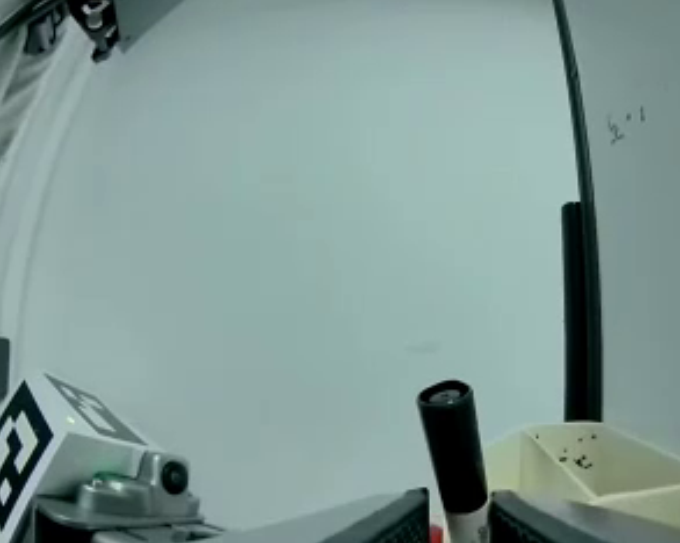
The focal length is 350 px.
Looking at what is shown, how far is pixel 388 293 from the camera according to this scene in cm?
125.9

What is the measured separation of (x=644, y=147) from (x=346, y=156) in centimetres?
133.6

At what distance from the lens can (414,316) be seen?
48.02 inches

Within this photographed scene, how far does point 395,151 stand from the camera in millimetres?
1373

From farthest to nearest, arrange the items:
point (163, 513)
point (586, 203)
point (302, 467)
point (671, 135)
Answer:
point (302, 467), point (586, 203), point (163, 513), point (671, 135)

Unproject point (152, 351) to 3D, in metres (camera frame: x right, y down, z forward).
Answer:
(-0.796, 0.312, 1.447)

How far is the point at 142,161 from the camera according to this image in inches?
65.99

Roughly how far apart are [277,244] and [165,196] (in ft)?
2.035

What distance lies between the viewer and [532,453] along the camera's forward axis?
16.1cm

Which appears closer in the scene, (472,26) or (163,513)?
(163,513)

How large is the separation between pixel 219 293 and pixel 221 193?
1.371 ft

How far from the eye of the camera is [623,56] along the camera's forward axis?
0.162 meters

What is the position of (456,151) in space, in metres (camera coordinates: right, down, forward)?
(0.438, -0.486, 1.315)

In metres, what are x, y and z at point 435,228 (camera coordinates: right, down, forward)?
(0.345, -0.165, 1.268)

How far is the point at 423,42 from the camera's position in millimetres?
1476

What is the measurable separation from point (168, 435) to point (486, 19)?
2.337 m

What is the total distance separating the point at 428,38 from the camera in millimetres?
1478

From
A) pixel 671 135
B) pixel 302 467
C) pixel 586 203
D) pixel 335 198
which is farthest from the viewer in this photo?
pixel 335 198

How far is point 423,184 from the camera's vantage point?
4.319 feet

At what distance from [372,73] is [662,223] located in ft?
5.274

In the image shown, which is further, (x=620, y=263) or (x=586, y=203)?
(x=586, y=203)

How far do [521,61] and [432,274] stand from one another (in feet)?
3.588

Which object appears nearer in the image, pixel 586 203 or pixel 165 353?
pixel 586 203
